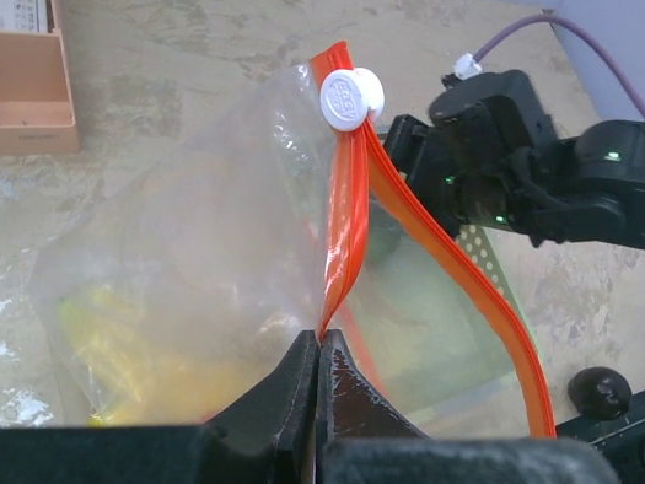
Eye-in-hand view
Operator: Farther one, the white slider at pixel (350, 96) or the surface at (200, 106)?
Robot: The surface at (200, 106).
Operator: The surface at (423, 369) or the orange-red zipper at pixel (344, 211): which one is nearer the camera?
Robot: The orange-red zipper at pixel (344, 211).
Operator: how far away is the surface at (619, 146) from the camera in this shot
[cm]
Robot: 30.0 cm.
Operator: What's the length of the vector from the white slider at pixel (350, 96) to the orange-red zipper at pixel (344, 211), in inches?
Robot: 1.2 in.
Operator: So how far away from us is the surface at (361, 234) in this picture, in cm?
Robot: 12.6 cm.
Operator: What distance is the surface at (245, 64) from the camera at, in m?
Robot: 0.607 m.
